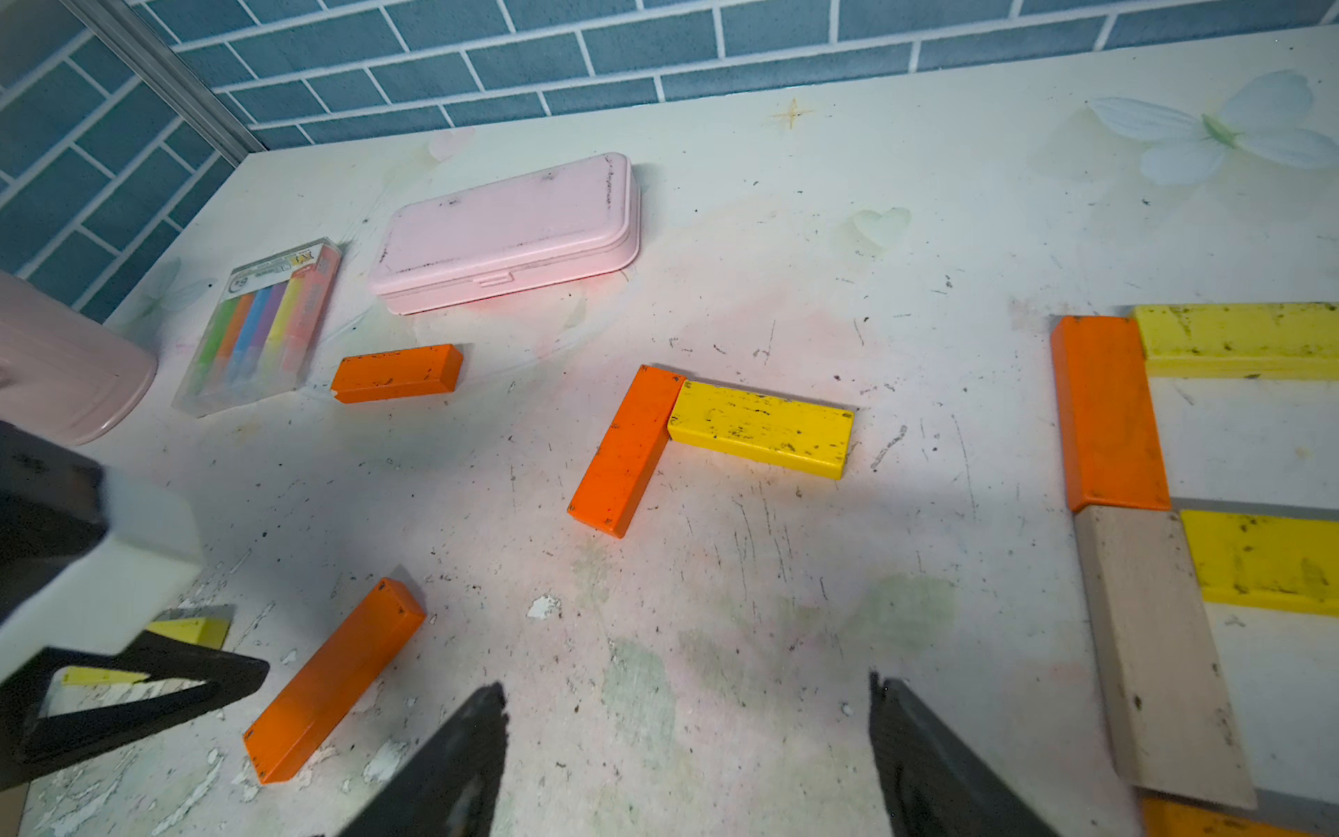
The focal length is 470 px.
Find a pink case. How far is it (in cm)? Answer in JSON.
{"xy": [546, 228], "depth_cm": 32.1}
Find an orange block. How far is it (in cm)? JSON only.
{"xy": [365, 643], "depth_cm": 23.2}
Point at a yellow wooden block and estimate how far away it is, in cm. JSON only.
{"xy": [1201, 341], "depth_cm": 20.5}
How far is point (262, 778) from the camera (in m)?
0.214
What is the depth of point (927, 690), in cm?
18.5
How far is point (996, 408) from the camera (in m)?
0.228
